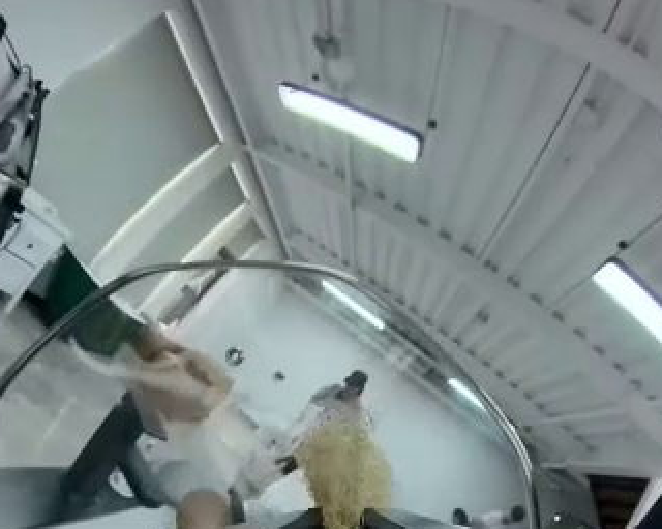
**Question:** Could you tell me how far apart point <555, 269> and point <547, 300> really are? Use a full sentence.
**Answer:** The vector from point <555, 269> to point <547, 300> has a length of 0.38 metres.

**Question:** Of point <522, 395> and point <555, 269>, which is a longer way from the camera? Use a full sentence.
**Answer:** Between point <522, 395> and point <555, 269>, the one lying at greater depth is point <522, 395>.

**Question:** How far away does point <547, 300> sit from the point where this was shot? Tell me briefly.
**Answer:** The depth at point <547, 300> is 2.32 metres.

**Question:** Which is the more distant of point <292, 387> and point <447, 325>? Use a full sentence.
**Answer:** As for point <292, 387> and point <447, 325>, the farther away is point <292, 387>.

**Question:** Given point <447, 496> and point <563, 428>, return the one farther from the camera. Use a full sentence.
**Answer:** Of point <447, 496> and point <563, 428>, the camera is farther from point <447, 496>.

